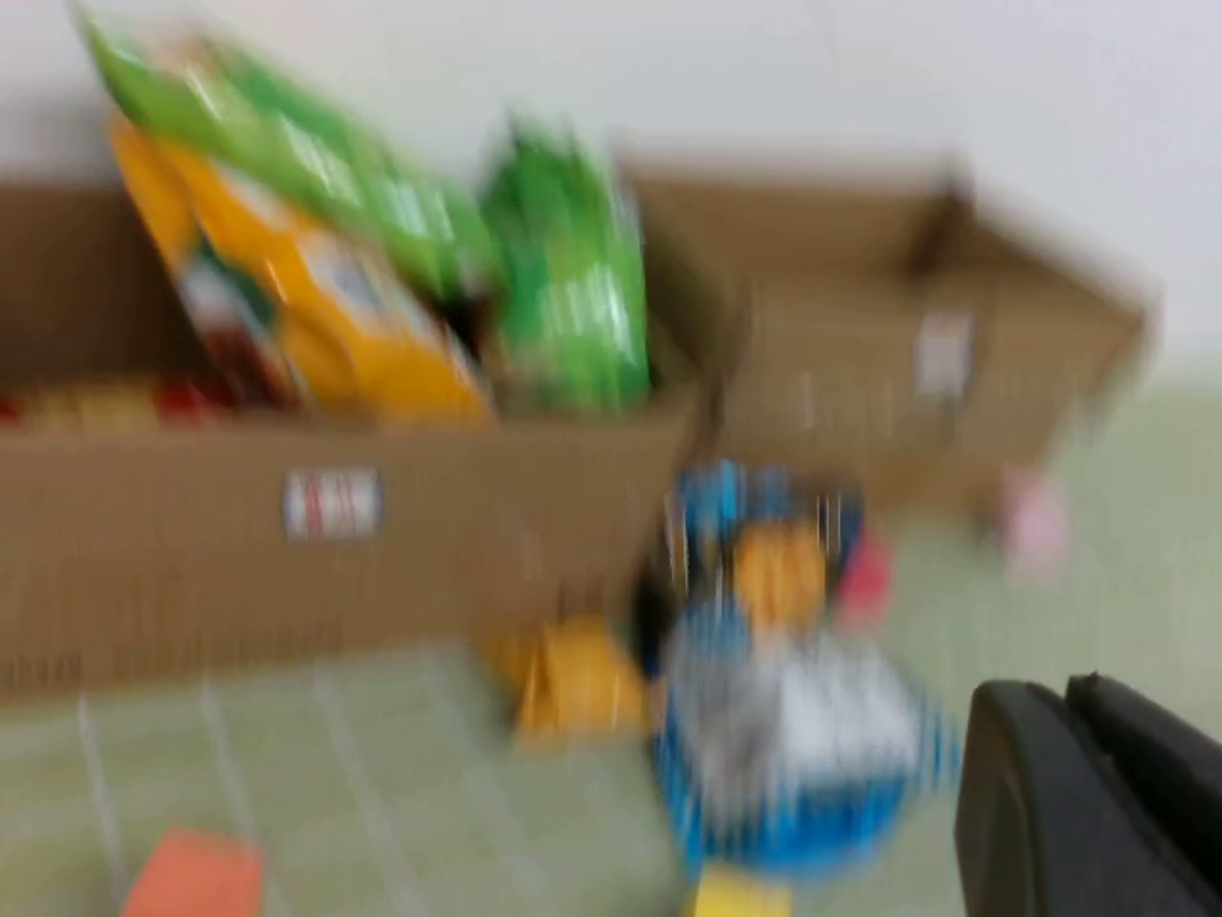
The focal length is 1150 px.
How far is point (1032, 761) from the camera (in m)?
0.093
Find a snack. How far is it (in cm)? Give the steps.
Position in the image: (302, 316)
Edge pixels: (233, 386), (324, 227)
Span in pixels = √((324 - 233)² + (386 - 227)²) = 183 px
True span ≈ 6.9 cm
Distance from the camera = focal length · true span / span in pixels = 1150 · 6.9 / 183 = 43.4 cm
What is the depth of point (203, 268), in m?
0.424
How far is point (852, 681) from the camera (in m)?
0.532
